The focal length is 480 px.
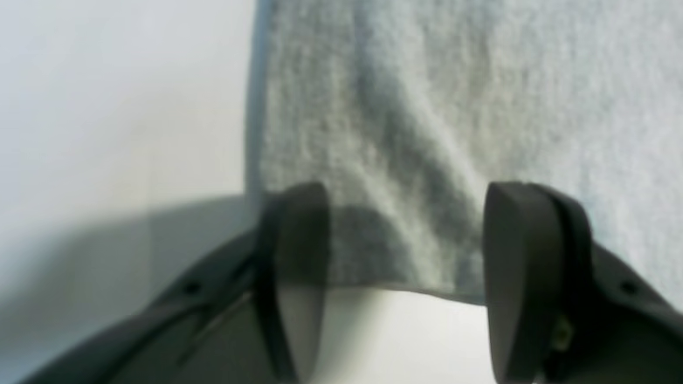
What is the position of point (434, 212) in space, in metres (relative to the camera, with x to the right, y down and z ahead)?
(0.026, 0.006, 0.129)

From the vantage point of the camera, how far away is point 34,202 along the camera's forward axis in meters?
0.104

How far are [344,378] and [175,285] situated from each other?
5.2 cm

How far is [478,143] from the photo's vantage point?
0.139 meters

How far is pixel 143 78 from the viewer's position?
115 mm

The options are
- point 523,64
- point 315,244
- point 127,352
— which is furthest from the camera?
point 523,64

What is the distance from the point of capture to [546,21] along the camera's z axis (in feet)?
0.516

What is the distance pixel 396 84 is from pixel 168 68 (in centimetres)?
5.5

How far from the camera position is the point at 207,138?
116 millimetres

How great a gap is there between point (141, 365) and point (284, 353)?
0.028 m

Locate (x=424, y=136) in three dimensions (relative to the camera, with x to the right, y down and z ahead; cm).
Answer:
(2.4, -1.5, 13.2)

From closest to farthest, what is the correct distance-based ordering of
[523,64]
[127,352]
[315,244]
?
[127,352], [315,244], [523,64]

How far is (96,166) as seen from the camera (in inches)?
4.27

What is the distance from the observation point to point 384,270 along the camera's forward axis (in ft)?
0.395

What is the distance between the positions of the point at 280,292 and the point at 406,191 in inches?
2.21

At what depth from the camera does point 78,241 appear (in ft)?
0.342

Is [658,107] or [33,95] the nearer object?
[33,95]

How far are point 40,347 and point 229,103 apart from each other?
2.48 inches

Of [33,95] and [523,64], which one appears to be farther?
[523,64]

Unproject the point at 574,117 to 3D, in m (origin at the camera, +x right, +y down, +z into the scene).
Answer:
(0.079, -0.026, 0.154)

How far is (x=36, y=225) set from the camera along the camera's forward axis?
0.337 feet

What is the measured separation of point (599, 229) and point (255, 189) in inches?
4.40

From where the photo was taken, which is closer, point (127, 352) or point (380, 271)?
point (127, 352)
